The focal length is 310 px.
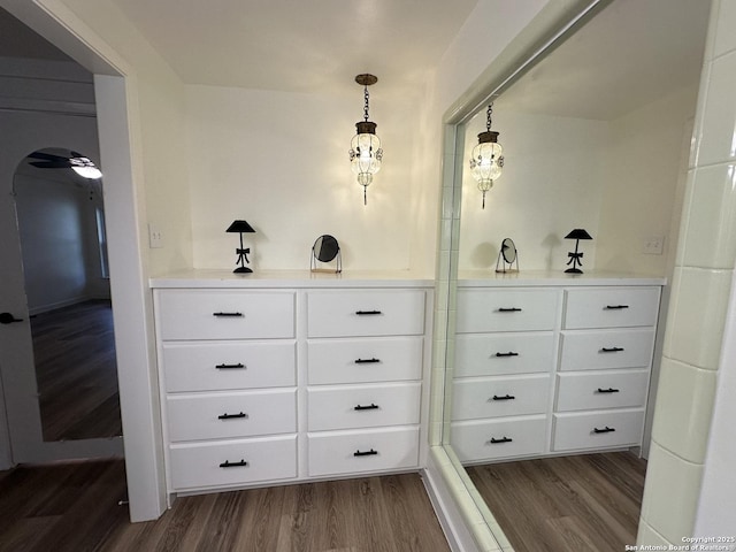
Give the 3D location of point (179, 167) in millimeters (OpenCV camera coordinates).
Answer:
(-1149, -664, 1910)

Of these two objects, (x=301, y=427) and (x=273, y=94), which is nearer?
(x=301, y=427)

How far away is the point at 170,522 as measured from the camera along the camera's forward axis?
1.57 meters

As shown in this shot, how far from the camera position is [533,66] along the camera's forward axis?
108 centimetres

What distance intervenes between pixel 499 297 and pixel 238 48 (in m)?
1.84

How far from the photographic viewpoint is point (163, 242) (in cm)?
170

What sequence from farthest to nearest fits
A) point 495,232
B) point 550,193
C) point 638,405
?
1. point 495,232
2. point 550,193
3. point 638,405

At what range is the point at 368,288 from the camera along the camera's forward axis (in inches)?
66.6

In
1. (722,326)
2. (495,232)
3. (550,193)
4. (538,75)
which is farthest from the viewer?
(495,232)

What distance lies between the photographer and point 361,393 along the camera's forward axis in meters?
1.76

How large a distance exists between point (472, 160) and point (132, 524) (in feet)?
8.26

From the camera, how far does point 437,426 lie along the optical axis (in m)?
1.80

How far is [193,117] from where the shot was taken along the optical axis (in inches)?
78.8

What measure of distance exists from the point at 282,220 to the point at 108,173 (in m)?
0.96

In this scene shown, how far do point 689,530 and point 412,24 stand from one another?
1.82m

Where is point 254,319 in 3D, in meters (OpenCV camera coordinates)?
(-0.59, 0.22, 1.62)

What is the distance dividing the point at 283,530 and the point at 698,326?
5.98 feet

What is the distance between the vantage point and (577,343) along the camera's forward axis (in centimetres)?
124

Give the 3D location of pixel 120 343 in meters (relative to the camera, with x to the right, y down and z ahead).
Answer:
(-1.16, 0.31, 1.46)

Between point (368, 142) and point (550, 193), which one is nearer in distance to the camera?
point (550, 193)

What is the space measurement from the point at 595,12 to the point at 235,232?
1.95 metres

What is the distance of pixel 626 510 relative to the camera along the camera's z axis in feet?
2.98
